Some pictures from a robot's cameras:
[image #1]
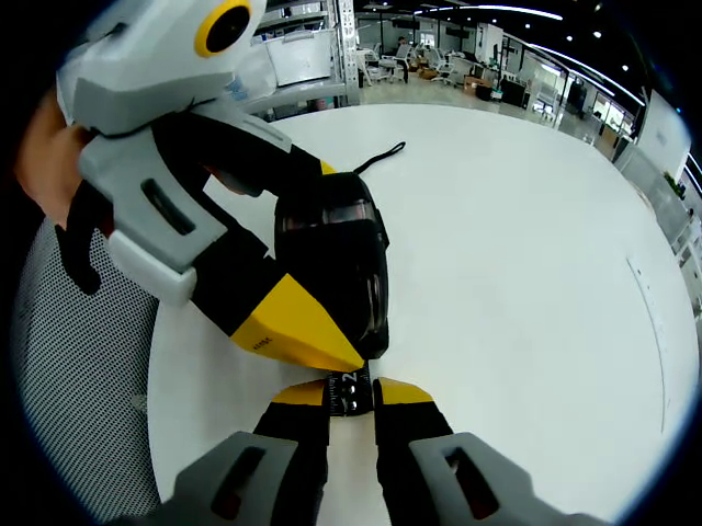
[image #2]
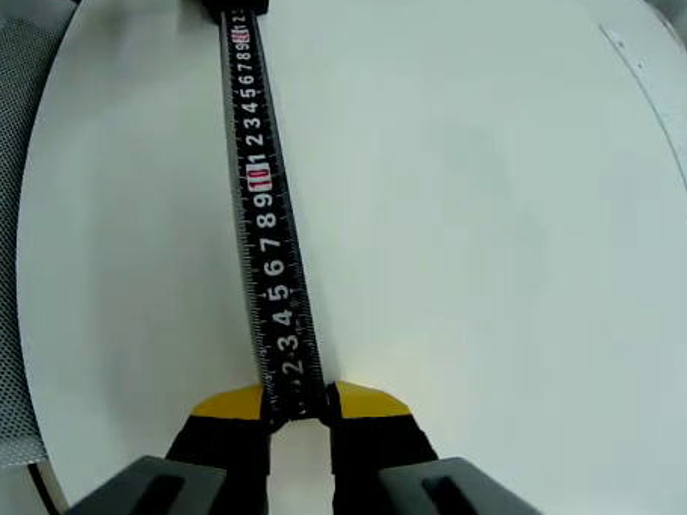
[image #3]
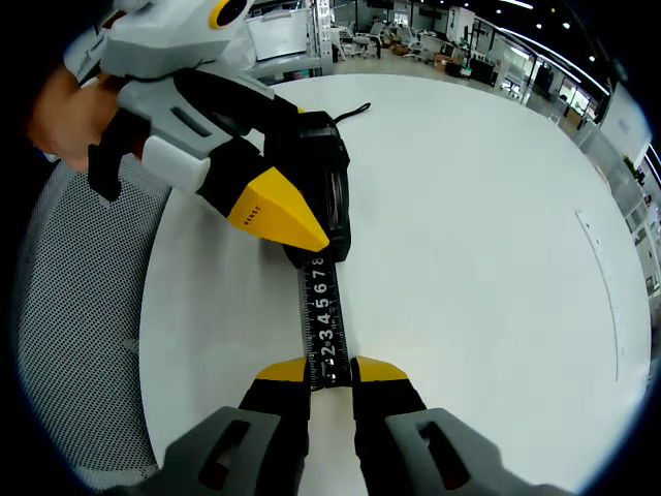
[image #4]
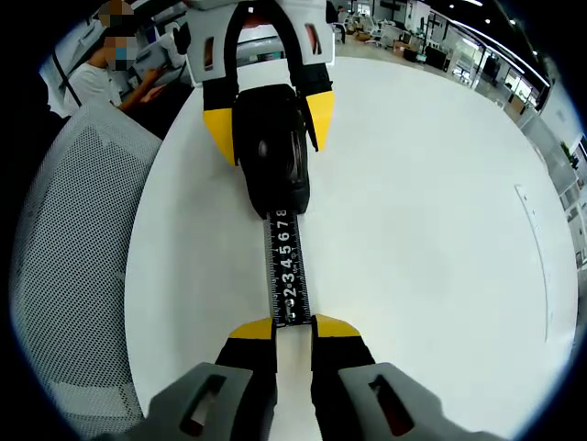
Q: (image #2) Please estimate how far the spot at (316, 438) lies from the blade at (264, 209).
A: 103 millimeters
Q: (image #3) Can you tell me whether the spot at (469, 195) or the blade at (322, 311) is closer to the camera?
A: the blade at (322, 311)
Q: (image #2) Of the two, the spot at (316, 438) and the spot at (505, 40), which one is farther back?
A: the spot at (505, 40)
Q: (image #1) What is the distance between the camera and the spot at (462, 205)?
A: 201 millimeters
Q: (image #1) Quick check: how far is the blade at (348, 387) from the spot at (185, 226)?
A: 103 millimeters
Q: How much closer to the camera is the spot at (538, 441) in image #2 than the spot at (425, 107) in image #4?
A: 105 millimeters
